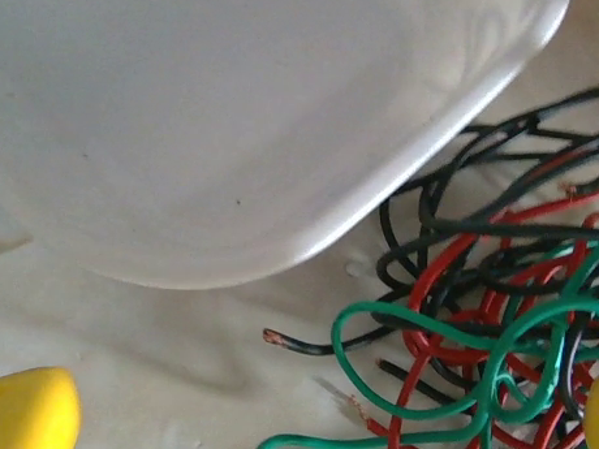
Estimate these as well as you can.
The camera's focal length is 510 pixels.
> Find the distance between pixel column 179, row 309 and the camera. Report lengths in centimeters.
About 16.4 cm
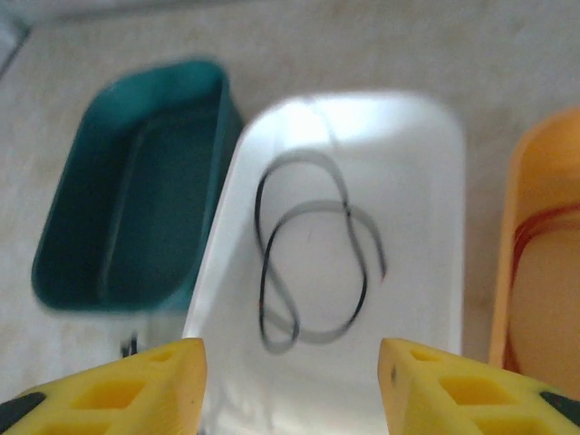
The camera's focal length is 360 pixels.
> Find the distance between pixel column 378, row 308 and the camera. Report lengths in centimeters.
About 26.1 cm
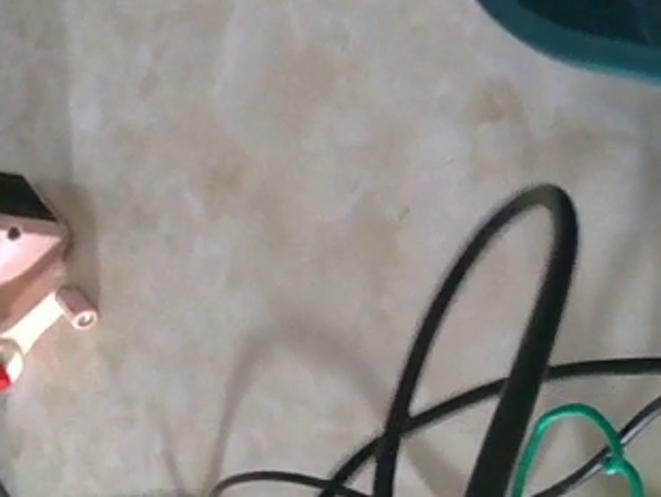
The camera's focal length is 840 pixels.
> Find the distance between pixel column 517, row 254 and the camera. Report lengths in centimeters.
About 22.6 cm
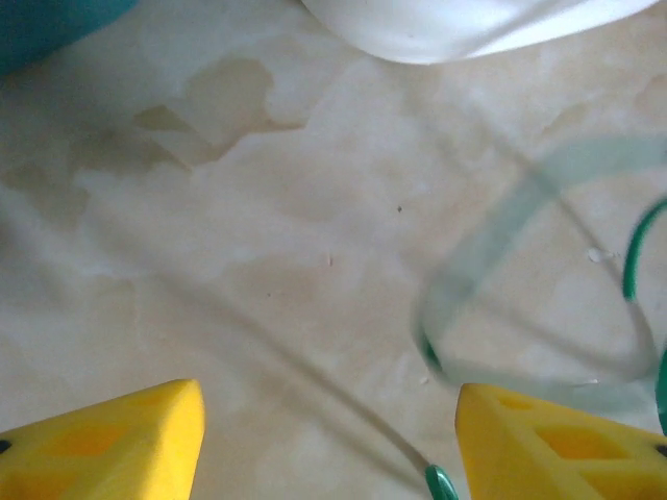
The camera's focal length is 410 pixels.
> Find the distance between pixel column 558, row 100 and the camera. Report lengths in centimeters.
About 13.7 cm
